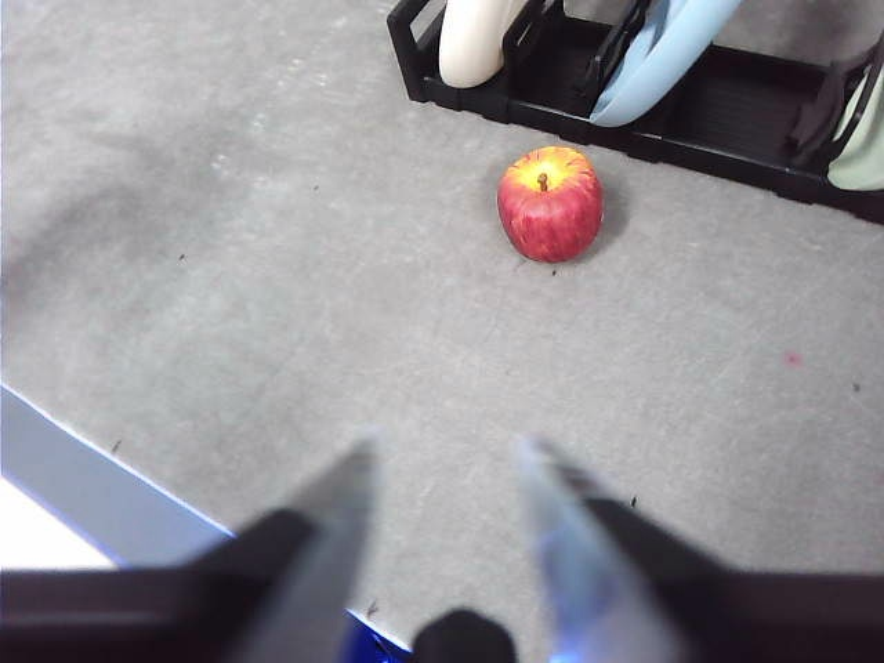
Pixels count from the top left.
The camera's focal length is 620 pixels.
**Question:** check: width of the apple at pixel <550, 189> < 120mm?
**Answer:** Yes

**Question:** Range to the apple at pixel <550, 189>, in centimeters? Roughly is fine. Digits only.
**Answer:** 40

